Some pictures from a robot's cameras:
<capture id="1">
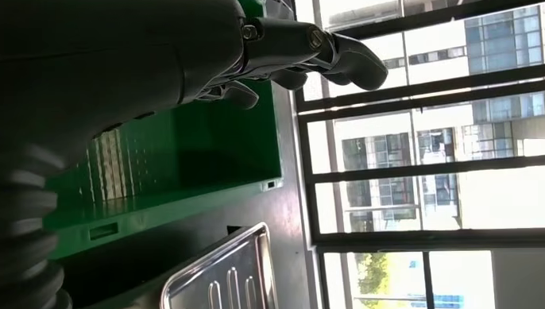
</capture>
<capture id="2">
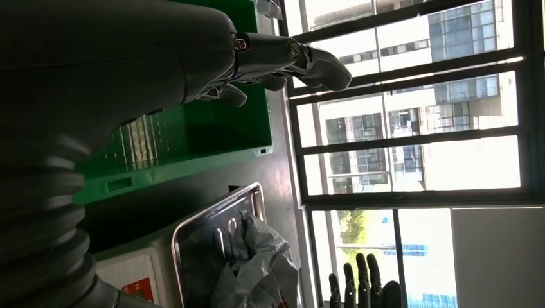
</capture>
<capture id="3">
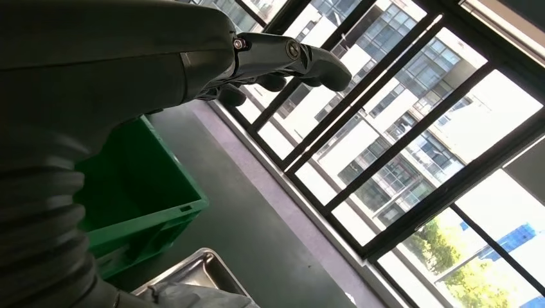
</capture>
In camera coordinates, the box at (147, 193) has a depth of 0.45 m.
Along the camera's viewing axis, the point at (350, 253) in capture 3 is 2.97 m out.
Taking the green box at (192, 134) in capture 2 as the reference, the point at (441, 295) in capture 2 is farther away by 2.49 m.
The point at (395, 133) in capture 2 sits 2.99 m from the camera.
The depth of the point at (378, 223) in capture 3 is 3.04 m.
